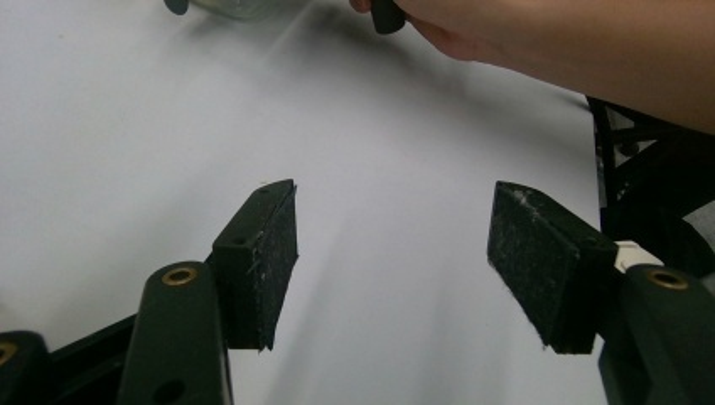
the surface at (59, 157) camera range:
18.2 cm
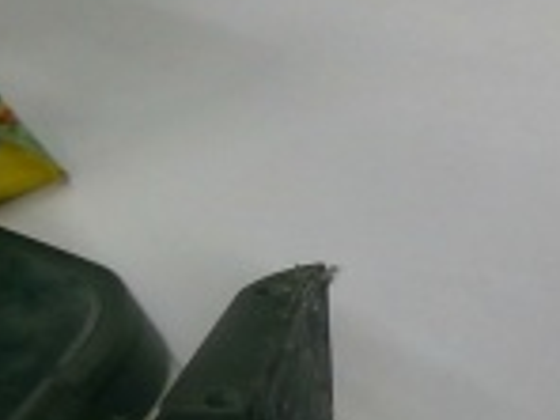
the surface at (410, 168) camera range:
29.6 cm
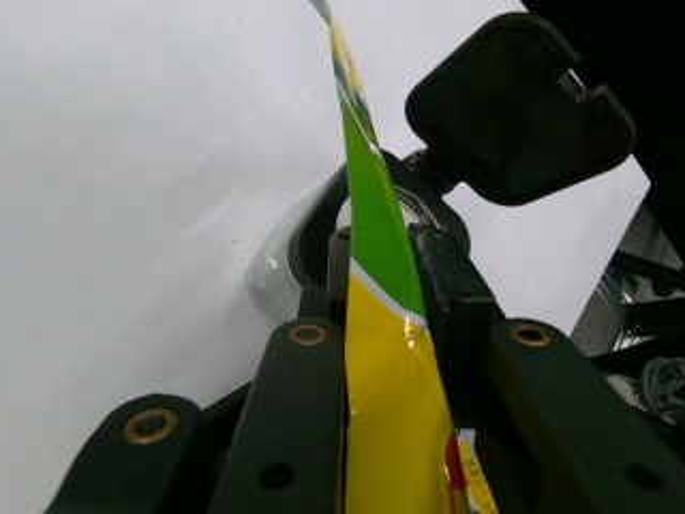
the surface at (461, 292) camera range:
8.6 cm
